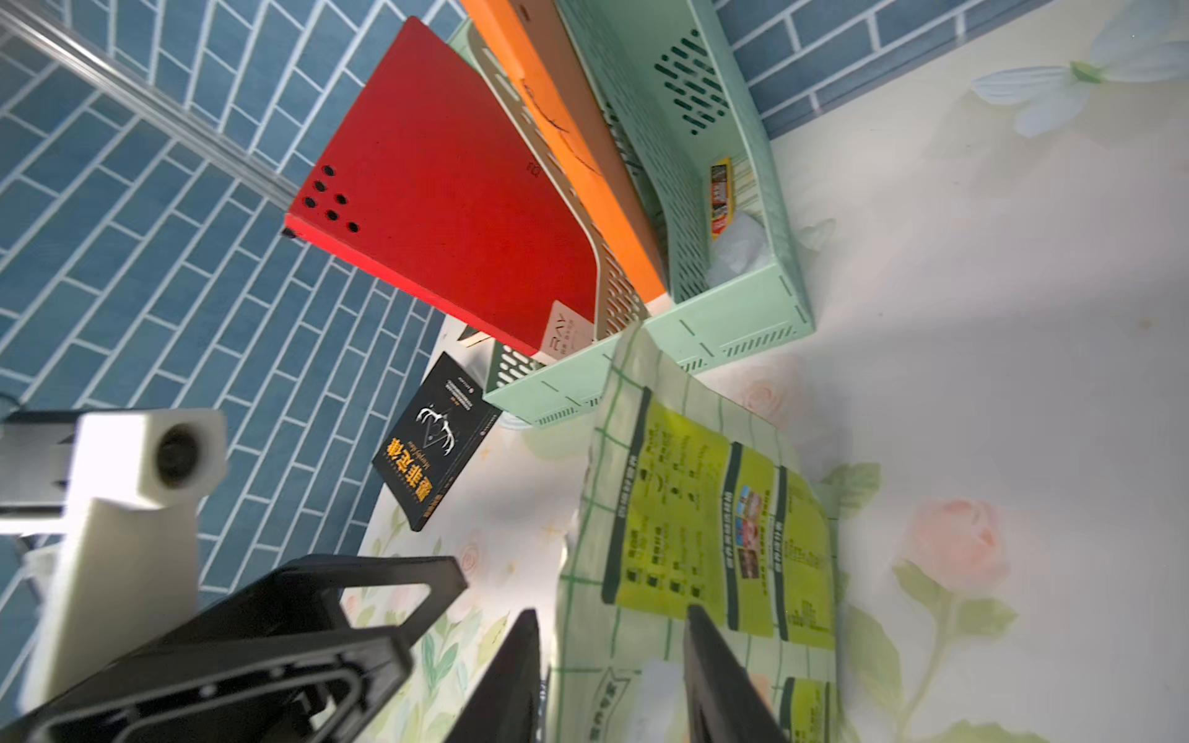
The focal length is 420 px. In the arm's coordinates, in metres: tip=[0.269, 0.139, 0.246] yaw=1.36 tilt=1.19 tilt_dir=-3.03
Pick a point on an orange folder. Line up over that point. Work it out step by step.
Orange folder: at (522, 29)
Where the gripper would land: (839, 672)
Error right in the image ≈ -0.011 m
Error up in the image ≈ 0.236 m
Image right, in the arm's axes = (cos(yaw), sin(yaw)) = (cos(1.36), sin(1.36)) = (0.209, 0.978)
Image up, in the arm's axes = (-sin(yaw), cos(yaw)) = (-0.978, 0.209)
Move = error right × image right + error up × image up = -0.011 × (0.209, 0.978) + 0.236 × (-0.978, 0.209) = (-0.233, 0.039) m
Target = tip + move = (0.269, 0.139) + (-0.233, 0.039) = (0.036, 0.178) m
Length of the move = √((-0.233)² + 0.039²) = 0.236 m
Lined up already (within 0.02 m)? 0.236 ≥ 0.02, so no
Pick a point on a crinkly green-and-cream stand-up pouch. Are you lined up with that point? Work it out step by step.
Crinkly green-and-cream stand-up pouch: at (703, 522)
Where the gripper would land: (839, 672)
Error right in the image ≈ -0.008 m
Error up in the image ≈ 0.044 m
Image right, in the arm's axes = (cos(yaw), sin(yaw)) = (cos(1.36), sin(1.36)) = (0.209, 0.978)
Image up, in the arm's axes = (-sin(yaw), cos(yaw)) = (-0.978, 0.209)
Move = error right × image right + error up × image up = -0.008 × (0.209, 0.978) + 0.044 × (-0.978, 0.209) = (-0.045, 0.001) m
Target = tip + move = (0.269, 0.139) + (-0.045, 0.001) = (0.224, 0.140) m
Length of the move = √((-0.045)² + 0.001²) = 0.045 m
Lined up (within 0.02 m)? 0.045 ≥ 0.02, so no
